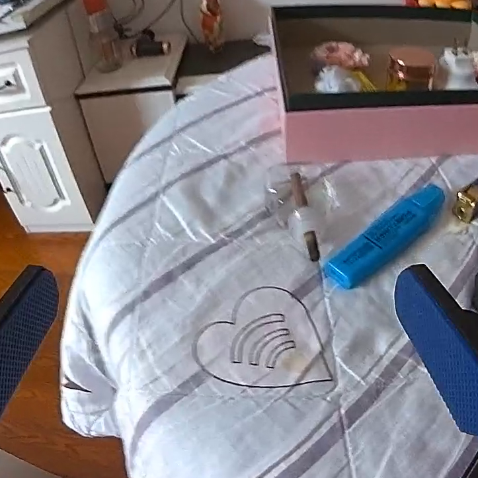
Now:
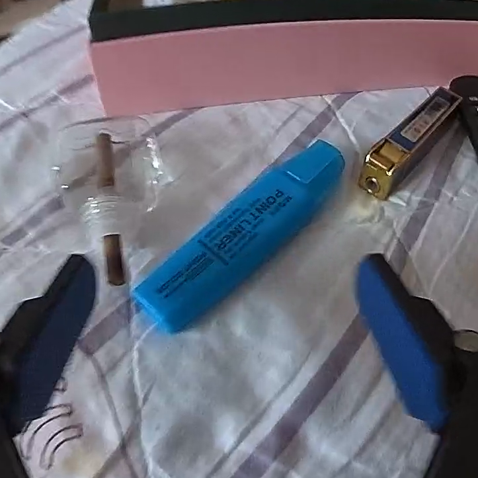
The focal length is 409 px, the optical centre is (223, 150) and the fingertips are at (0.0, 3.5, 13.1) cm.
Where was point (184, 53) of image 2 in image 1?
[343, 124]
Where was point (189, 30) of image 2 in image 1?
[346, 109]
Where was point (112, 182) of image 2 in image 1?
[306, 203]
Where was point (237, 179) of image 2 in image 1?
[379, 206]
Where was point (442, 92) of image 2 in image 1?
out of view
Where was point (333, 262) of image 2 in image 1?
[438, 255]
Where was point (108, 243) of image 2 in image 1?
[308, 236]
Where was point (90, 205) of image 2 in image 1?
[296, 214]
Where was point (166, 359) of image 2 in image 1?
[346, 302]
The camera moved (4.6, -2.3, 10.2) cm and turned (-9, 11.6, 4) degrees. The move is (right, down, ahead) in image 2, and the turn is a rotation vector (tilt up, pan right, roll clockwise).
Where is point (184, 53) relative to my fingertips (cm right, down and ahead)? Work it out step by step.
In image 1: (343, 124)
Lens distortion: too large to triangulate
Estimated depth: about 19.0 cm
Right of the camera = (x - centre x) * depth / focal length = (184 - 223) * 19.0 / 409 = -1.8 cm
Down from the camera = (y - centre y) * depth / focal length = (53 - 150) * 19.0 / 409 = -4.5 cm
Offset = (right, down, depth) - fingertips = (-1.8, -4.5, 19.0) - (0.0, 3.5, 13.1) = (-1.8, -8.0, 5.9) cm
Between the fingers? no
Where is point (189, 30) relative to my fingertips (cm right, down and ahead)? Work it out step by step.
In image 1: (346, 109)
Lens distortion: too large to triangulate
Estimated depth: about 18.3 cm
Right of the camera: about -1.6 cm
Down from the camera: about -5.6 cm
Offset = (right, down, depth) - fingertips = (-1.6, -5.6, 18.3) - (0.0, 3.5, 13.1) = (-1.6, -9.1, 5.2) cm
Between the fingers? no
